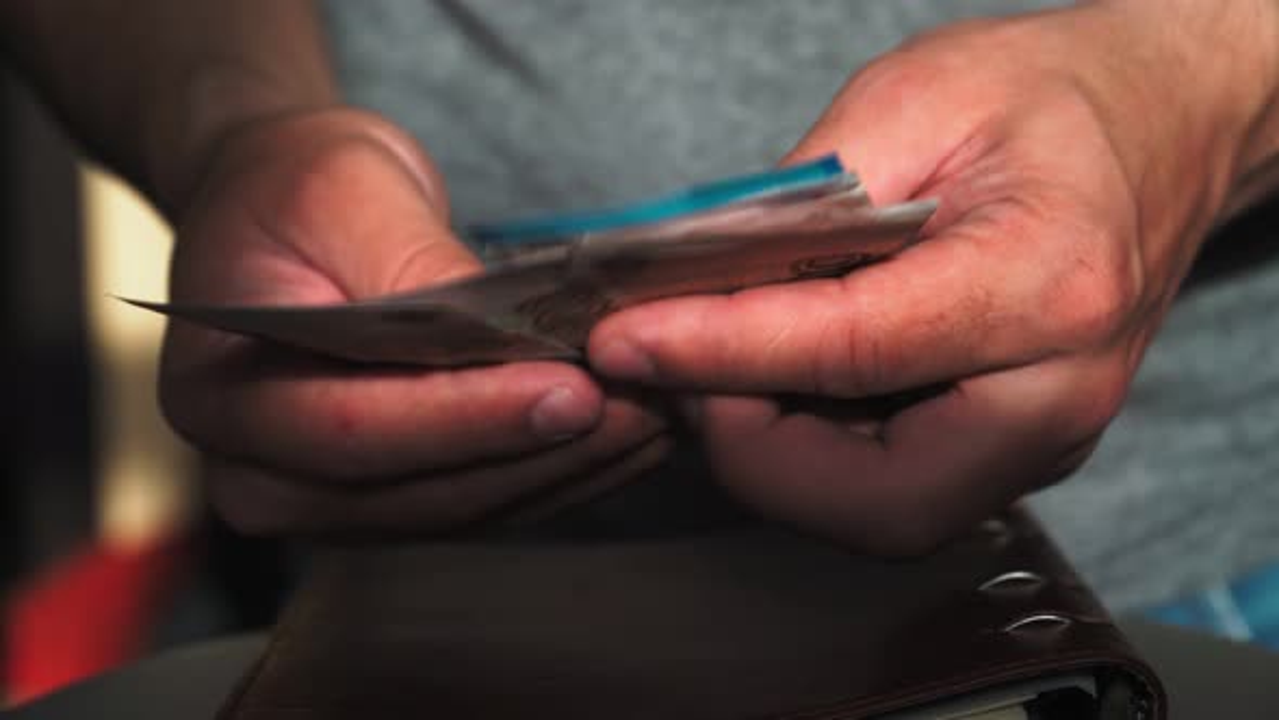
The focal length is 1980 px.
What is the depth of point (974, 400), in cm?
39.2
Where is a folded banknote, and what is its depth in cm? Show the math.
Position in the image: (595, 270)
Edges: (133, 302), (933, 204)
Apparent span = sqrt((933 - 133)**2 + (302 - 204)**2) = 806 px
Real span ~ 14.8 cm
Depth = focal length * real span / apparent span = 1980 * 14.8 / 806 = 36.4 cm
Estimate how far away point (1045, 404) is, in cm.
39.2
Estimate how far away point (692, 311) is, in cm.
38.3
